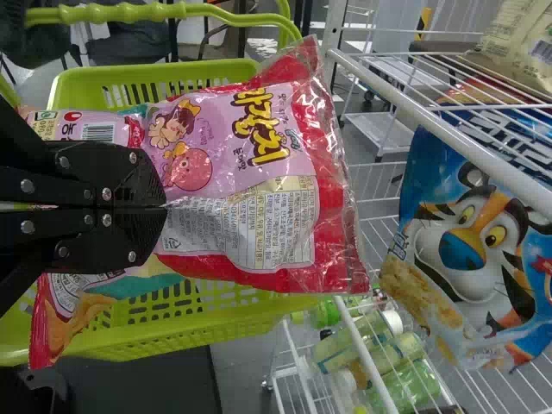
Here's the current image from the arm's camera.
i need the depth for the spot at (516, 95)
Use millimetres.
366 millimetres
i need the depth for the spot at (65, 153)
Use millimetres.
111 millimetres
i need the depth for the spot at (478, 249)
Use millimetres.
357 millimetres
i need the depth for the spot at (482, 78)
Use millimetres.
403 millimetres
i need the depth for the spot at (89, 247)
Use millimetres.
121 millimetres
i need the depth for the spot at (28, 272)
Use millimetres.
101 millimetres
